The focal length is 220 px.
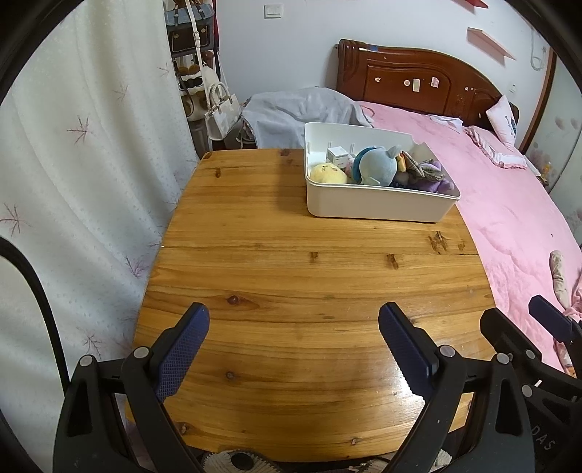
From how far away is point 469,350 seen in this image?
252 millimetres

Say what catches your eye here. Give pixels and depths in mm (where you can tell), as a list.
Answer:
- white curtain (73,164)
- blue plush (377,166): 363 mm
- purple plush (435,178): 351 mm
- white bin (378,209): 384 mm
- wooden table (291,284): 337 mm
- yellow plush (327,173): 401 mm

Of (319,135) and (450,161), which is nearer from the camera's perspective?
(319,135)

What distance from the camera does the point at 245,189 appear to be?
1.513 feet

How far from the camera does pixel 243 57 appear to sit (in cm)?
87.9

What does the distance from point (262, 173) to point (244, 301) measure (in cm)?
29.9

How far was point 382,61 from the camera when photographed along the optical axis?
33.08 inches

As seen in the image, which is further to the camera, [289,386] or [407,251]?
[407,251]

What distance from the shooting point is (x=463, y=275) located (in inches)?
13.16

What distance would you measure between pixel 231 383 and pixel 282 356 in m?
0.08

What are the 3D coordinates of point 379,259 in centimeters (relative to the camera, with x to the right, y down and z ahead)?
(15.0, 2.7, 36.1)

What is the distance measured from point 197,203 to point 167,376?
42.6cm

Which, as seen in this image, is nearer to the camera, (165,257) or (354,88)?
(165,257)

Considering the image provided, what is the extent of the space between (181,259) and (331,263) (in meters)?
0.26

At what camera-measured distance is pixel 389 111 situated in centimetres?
99.5

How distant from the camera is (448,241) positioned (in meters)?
0.38

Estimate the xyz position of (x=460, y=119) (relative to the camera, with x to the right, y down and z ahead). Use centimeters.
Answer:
(119.2, -87.3, 105.9)

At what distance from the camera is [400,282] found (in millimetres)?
334
